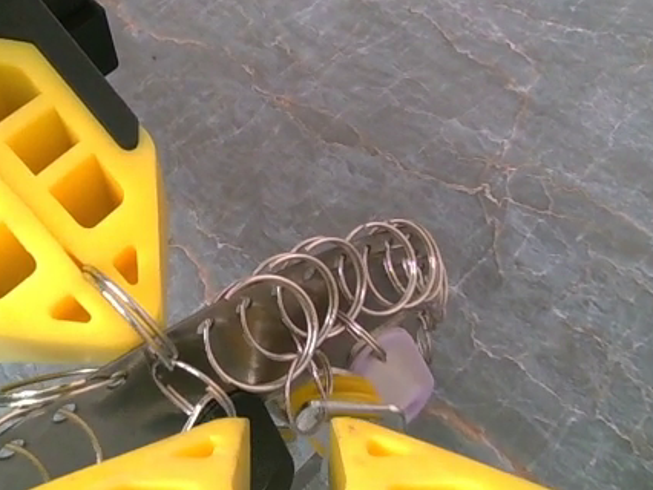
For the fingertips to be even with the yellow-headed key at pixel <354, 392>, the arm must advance 3.5 centimeters.
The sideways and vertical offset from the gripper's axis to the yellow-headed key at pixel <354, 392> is 1.4 centimeters to the right and 2.1 centimeters down.
